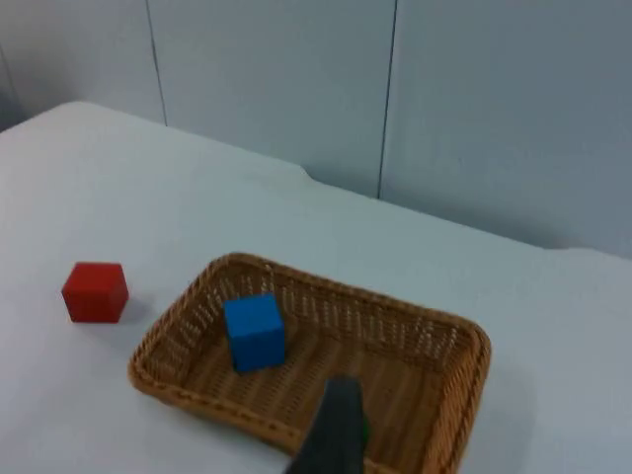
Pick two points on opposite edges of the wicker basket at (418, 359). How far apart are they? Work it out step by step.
Physical size ≈ 29.6 cm
Opposite edges: (158, 321), (474, 415)
Size in pixels = √((474 - 158)² + (415 - 321)²) = 330 px
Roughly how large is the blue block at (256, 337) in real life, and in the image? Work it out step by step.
Physical size ≈ 6.8 cm
Opposite edges: (250, 297), (262, 367)
Size in pixels = √((262 - 250)² + (367 - 297)²) = 71 px
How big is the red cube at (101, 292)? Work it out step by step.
Physical size ≈ 6.9 cm
Opposite edges: (62, 292), (127, 292)
Size in pixels = 127 - 62 = 65 px
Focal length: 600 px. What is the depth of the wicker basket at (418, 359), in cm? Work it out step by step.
Depth = focal length · physical size / size in pixels = 600 · 29.6 / 330 = 53.8 cm
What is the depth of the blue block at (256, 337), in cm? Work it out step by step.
Depth = focal length · physical size / size in pixels = 600 · 6.8 / 71 = 57.5 cm
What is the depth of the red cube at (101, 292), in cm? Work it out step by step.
Depth = focal length · physical size / size in pixels = 600 · 6.9 / 65 = 63.7 cm
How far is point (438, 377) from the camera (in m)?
0.579
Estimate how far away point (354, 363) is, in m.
0.592
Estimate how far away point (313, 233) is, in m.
0.789
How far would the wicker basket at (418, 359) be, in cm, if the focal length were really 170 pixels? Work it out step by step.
Depth = focal length · physical size / size in pixels = 170 · 29.6 / 330 = 15.2 cm
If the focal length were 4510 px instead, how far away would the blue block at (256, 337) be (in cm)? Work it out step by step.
Depth = focal length · physical size / size in pixels = 4510 · 6.8 / 71 = 431.9 cm
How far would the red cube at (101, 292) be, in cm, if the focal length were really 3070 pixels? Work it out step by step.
Depth = focal length · physical size / size in pixels = 3070 · 6.9 / 65 = 325.9 cm
